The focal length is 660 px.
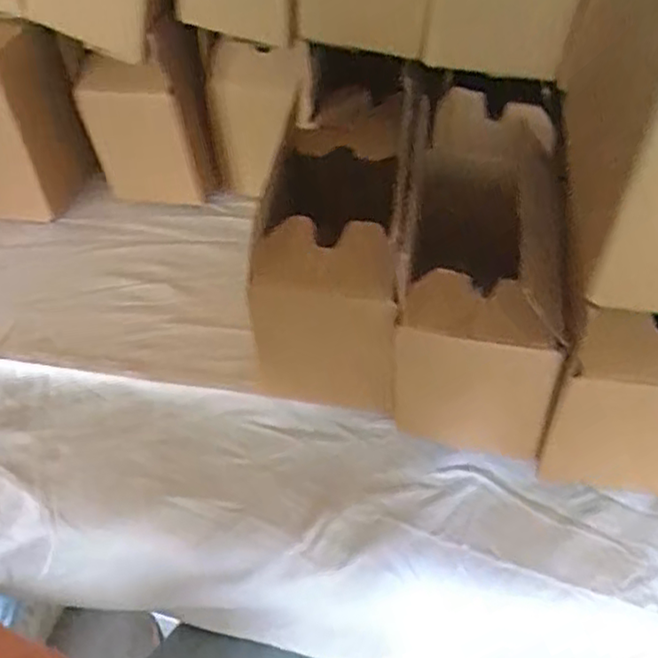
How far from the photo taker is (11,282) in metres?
0.570

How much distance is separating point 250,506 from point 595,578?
0.742 feet

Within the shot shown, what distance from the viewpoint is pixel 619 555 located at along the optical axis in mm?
425

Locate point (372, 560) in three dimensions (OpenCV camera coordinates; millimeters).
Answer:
(28, 148, 427)

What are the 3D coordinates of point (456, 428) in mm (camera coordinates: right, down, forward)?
(82, 64, 427)

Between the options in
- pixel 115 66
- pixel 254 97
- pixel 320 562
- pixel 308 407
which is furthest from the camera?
pixel 254 97

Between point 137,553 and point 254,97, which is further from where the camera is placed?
point 254,97

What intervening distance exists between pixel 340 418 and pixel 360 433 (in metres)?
0.018

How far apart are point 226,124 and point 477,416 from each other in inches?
15.44

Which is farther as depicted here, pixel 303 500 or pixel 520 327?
pixel 303 500

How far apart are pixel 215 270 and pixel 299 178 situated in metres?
0.121

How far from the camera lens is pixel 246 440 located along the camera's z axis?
47.3 centimetres

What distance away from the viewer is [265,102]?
62.3 cm

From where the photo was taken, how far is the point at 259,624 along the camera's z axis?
47.3cm

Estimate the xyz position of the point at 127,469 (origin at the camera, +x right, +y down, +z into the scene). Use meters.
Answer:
(-0.140, 0.097, 0.460)

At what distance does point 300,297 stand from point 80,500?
0.204 m

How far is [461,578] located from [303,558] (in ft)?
0.332

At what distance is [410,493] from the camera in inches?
17.62

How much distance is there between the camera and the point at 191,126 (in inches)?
25.10

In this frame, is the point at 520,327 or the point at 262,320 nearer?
the point at 520,327

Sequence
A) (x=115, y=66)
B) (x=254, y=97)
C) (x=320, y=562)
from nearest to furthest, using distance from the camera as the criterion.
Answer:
(x=320, y=562) → (x=115, y=66) → (x=254, y=97)

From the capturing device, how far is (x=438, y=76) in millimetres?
484

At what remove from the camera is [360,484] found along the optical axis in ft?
1.468
